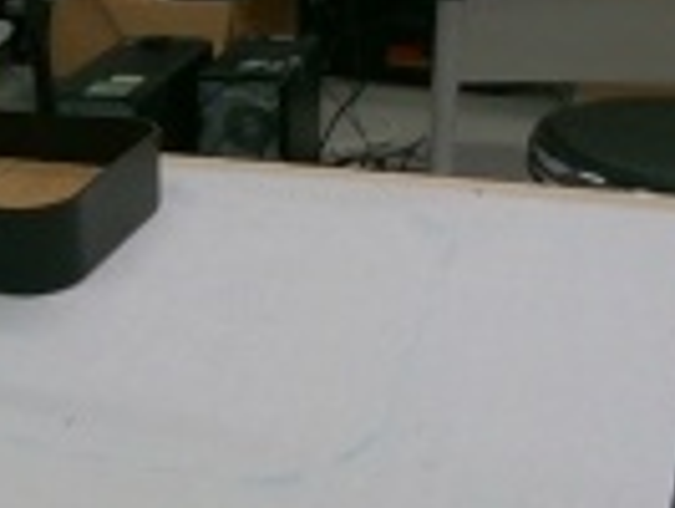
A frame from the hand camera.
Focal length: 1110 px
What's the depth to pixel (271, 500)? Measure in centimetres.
That's 24.8 cm.

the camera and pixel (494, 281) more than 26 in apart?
nope

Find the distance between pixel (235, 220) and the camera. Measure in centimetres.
Maybe 40.2 cm.

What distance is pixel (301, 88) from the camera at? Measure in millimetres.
The camera is 1893 mm from pixel (301, 88).

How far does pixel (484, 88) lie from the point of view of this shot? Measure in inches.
Roughly 112.0 in.

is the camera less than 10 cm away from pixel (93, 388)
nope

